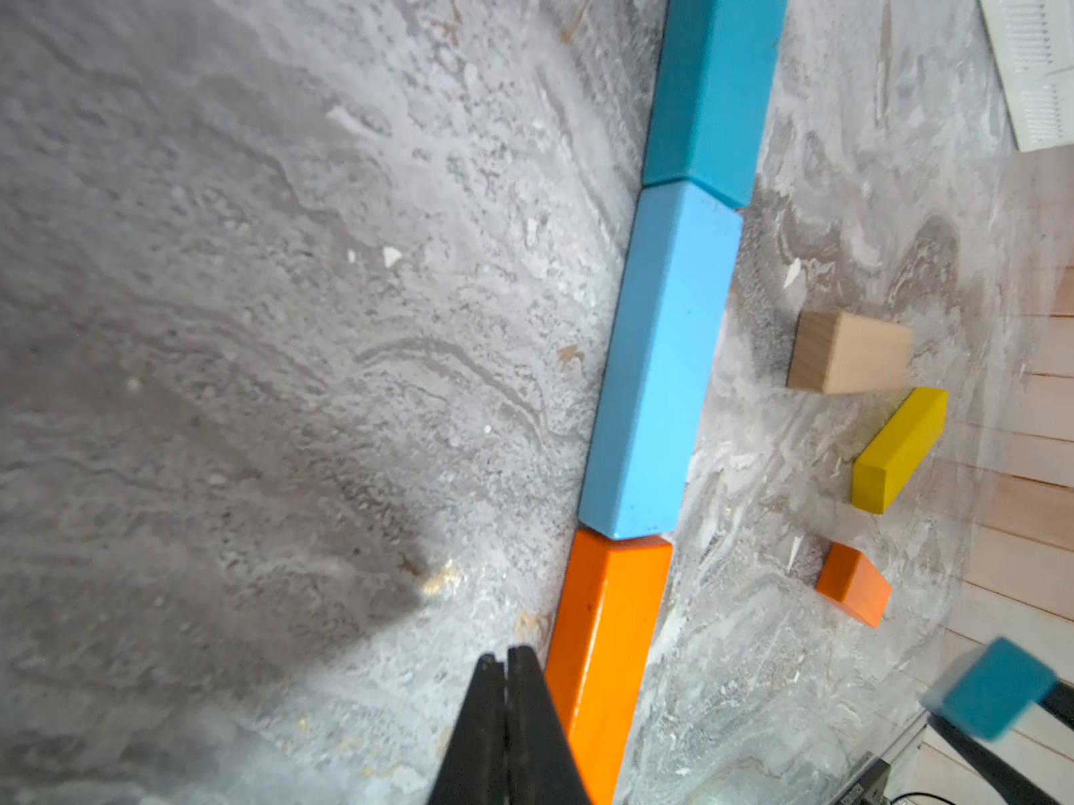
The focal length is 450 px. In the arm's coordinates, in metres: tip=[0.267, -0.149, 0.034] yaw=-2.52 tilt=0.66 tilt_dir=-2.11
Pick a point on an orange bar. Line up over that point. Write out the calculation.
Orange bar: pixel (607, 663)
Going straight down, the gripper lands at: (459, 613)
Offset right in the image ~ 0.038 m
Offset up in the image ~ -0.022 m
Image right, in the arm's axes = (cos(yaw), sin(yaw)) = (cos(-2.52), sin(-2.52)) = (-0.813, -0.582)
Image up, in the arm's axes = (-sin(yaw), cos(yaw)) = (0.582, -0.813)
Move = offset right * image right + offset up * image up = 0.038 * (-0.813, -0.582) + (-0.022) * (0.582, -0.813) = (-0.044, -0.004) m
Target = tip + move = (0.267, -0.149) + (-0.044, -0.004) = (0.223, -0.153) m
Length of the move = sqrt((-0.044)**2 + (-0.004)**2) = 0.044 m
Lined up to begin with (within 0.02 m)? 0.044 >= 0.02, so no
